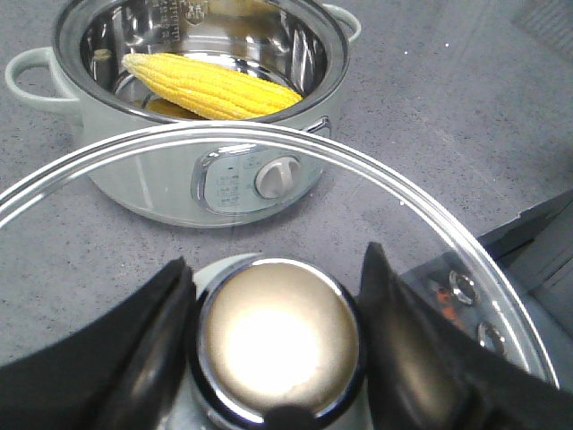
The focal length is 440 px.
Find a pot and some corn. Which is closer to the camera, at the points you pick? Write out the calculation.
Pot: pixel (291, 44), depth ≈ 44.7 cm
Corn: pixel (213, 91), depth ≈ 39.3 cm
Depths: 39.3 < 44.7
Closer to the camera: corn
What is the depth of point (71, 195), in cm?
40.8
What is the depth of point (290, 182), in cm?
35.5
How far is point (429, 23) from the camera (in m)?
0.720
